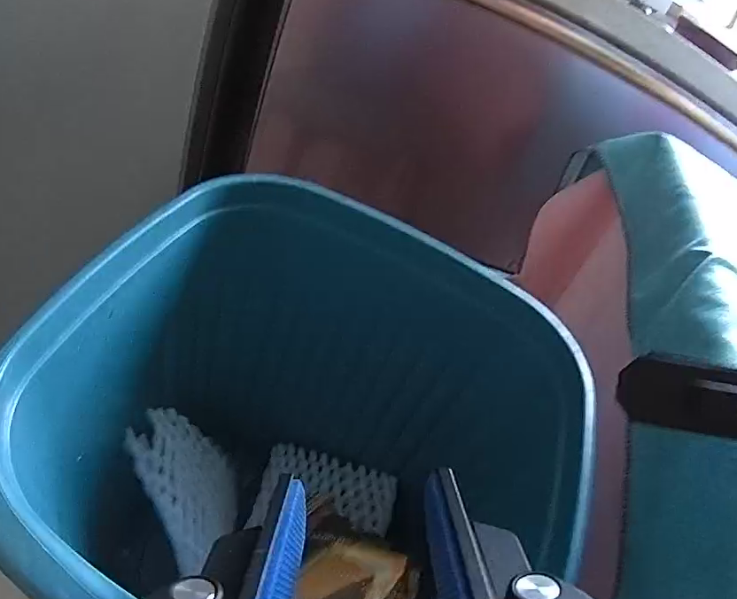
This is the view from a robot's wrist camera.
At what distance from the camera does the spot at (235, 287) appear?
22.7 cm

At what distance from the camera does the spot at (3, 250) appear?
53.0 cm

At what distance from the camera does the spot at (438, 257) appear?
21.3 cm

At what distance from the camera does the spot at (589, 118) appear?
51.5 cm

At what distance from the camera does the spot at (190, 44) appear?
39.5 cm

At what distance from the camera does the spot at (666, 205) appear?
32.9 cm

